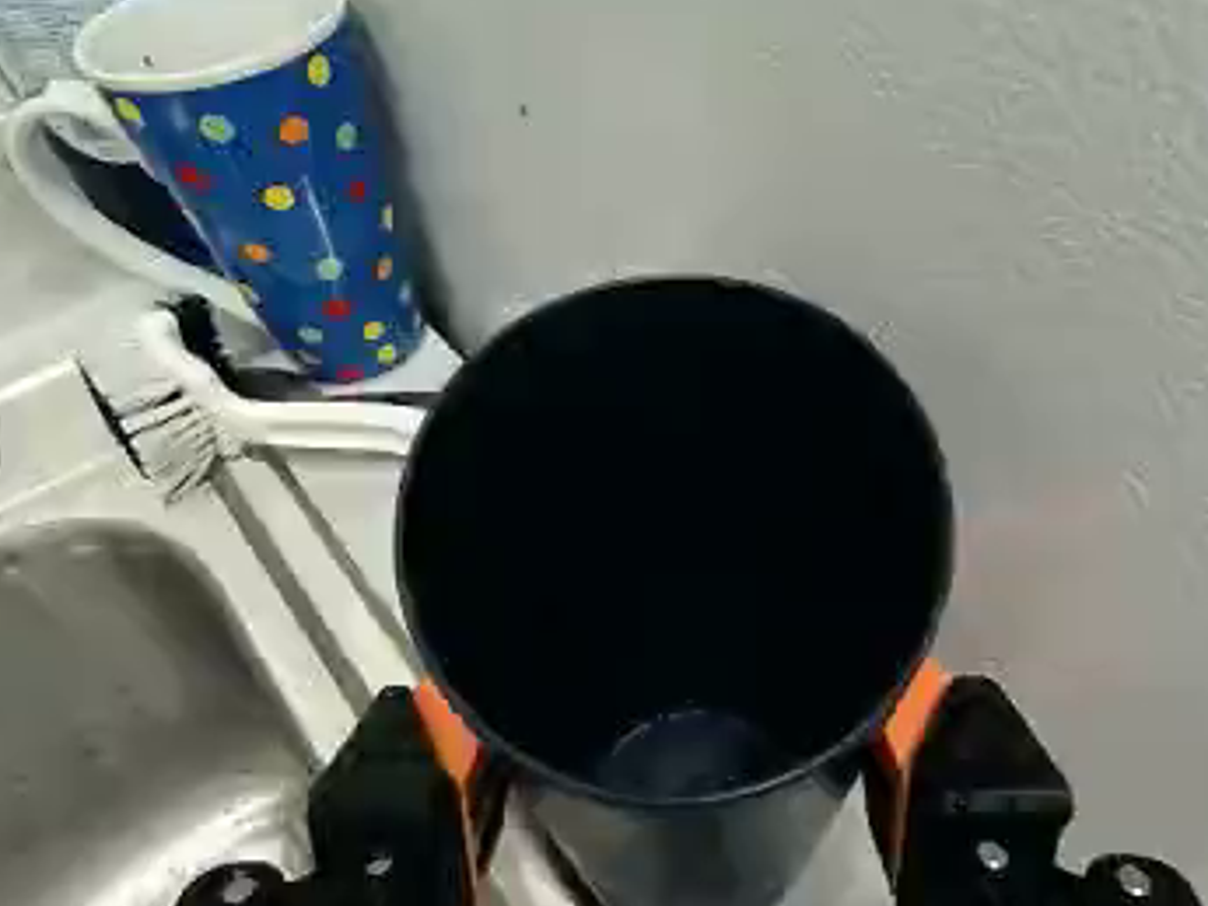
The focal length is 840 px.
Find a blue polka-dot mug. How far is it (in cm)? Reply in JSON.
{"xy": [229, 75], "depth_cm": 26.1}
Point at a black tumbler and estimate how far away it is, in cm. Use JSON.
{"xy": [681, 515], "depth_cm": 16.2}
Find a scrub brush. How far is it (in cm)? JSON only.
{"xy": [180, 411], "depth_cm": 31.6}
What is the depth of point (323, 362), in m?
0.362
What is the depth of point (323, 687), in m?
0.288
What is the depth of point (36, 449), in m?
0.359
